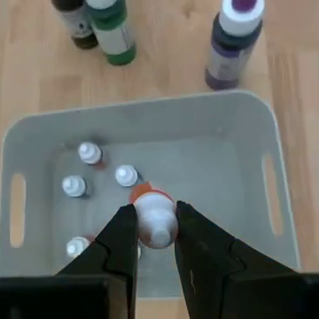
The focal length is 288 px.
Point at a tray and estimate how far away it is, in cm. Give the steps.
Location: (256, 133)
Edge pixels: (0, 186), (287, 179)
Span in pixels = √((287 - 0)² + (186 - 179)²) = 287 px
Real span ≈ 19.5 cm
Depth = focal length × real span / span in pixels = 288 × 19.5 / 287 = 19.6 cm
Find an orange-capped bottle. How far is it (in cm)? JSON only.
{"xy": [152, 215], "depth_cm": 9.3}
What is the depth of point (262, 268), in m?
0.060
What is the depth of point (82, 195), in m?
0.254
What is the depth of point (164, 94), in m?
0.282
